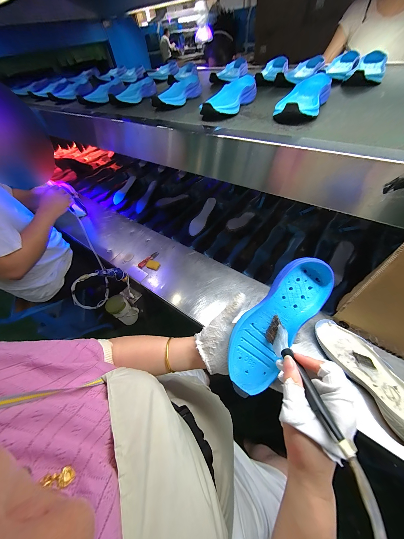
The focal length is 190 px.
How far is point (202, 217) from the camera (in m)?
0.91
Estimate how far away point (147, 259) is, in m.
0.76
